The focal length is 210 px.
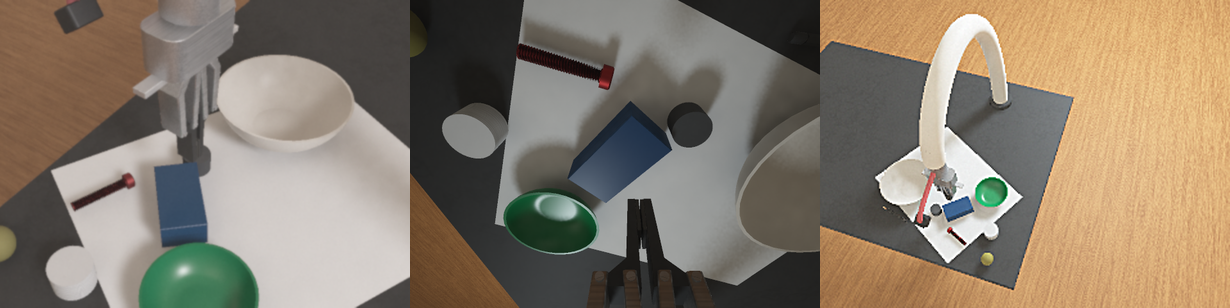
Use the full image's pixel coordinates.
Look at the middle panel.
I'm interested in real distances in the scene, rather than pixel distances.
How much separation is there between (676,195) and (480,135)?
21.4 cm

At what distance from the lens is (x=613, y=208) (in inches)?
10.63

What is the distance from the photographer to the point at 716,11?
15.4cm

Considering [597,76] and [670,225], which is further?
[670,225]

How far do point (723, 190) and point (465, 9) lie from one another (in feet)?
0.973

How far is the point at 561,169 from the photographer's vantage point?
0.237 m

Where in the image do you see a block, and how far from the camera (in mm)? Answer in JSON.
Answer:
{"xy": [619, 154], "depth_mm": 185}

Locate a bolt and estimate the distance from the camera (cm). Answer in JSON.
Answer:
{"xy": [565, 65], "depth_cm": 16.4}

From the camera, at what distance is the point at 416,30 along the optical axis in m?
0.147

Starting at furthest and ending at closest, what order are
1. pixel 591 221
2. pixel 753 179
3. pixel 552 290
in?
pixel 552 290
pixel 591 221
pixel 753 179

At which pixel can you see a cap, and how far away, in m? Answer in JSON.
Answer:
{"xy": [689, 124], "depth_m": 0.178}

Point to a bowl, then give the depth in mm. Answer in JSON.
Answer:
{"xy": [552, 221], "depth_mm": 280}

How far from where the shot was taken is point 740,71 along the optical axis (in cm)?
17.6

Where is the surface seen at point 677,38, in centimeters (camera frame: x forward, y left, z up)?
(16.4, -4.8, 9.0)

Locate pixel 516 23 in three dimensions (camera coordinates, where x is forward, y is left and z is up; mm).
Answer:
(161, 75, 100)

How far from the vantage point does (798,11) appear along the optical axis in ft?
0.502

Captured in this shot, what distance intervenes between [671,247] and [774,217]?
0.141m

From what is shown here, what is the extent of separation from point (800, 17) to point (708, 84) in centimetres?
7.4

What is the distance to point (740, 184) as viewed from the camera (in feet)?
0.584

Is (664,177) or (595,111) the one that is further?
(664,177)

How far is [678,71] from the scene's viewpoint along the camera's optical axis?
0.177 m
